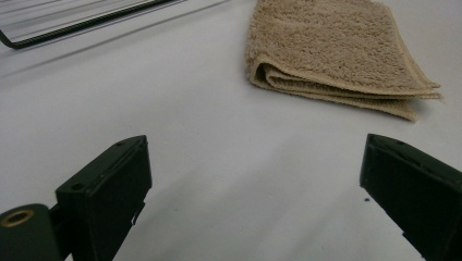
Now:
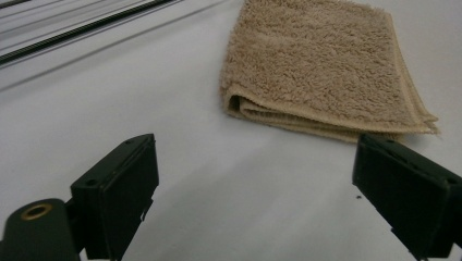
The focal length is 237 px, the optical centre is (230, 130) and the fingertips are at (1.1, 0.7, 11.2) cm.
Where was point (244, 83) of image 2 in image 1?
[270, 54]
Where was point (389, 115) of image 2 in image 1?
[398, 83]
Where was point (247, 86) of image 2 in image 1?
[273, 56]
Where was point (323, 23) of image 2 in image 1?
[331, 12]
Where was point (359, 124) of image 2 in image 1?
[372, 89]
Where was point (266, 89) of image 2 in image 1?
[288, 61]
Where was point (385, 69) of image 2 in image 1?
[389, 48]
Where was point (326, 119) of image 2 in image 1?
[343, 85]
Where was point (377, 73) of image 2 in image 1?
[383, 51]
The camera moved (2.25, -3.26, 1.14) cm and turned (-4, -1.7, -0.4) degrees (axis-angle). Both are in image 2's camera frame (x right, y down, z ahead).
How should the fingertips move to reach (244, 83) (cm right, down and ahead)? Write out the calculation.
Same point in image 1: (270, 54)
Lens distortion: small
With the camera's turn undone = (270, 54) rotated by (4, 1.7, 0.4) degrees = (279, 35)
Parallax in y = 35 - 83 = -48 px
Pixels from centre = 35 - 130 = -95 px
Depth = (focal length × move down - pixels from centre × move ahead) / parallax = (237 × (-3.26) - (-95) × 1.14) / (-48) = (-772.62 - (-108.3)) / (-48) = -664.32 / (-48) = 13.8 cm
Right of the camera = (x - centre x) × depth / focal length = (244 - 230) × 13.8 / 237 = 0.8 cm
Down from the camera = (y - centre y) × depth / focal length = (83 - 130) × 13.8 / 237 = -2.7 cm
Offset = (right, down, depth) - fingertips = (0.8, -2.7, 13.8) - (1.1, 0.7, 11.2) = (-0.3, -3.4, 2.6) cm
Between the fingers? no
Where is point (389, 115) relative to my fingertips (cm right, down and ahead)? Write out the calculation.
Same point in image 1: (398, 83)
Lens distortion: small
With the camera's turn undone = (398, 83) rotated by (4, 1.7, 0.4) degrees = (412, 66)
Parallax in y = 66 - 115 = -49 px
Pixels from centre = 66 - 130 = -64 px
Depth = (focal length × move down - pixels from centre × move ahead) / parallax = (237 × (-3.26) - (-64) × 1.14) / (-49) = (-772.62 - (-72.96)) / (-49) = -699.66 / (-49) = 14.3 cm
Right of the camera = (x - centre x) × depth / focal length = (389 - 230) × 14.3 / 237 = 9.6 cm
Down from the camera = (y - centre y) × depth / focal length = (115 - 130) × 14.3 / 237 = -0.9 cm
Offset = (right, down, depth) - fingertips = (9.6, -0.9, 14.3) - (1.1, 0.7, 11.2) = (8.5, -1.6, 3.1) cm
Between the fingers? no
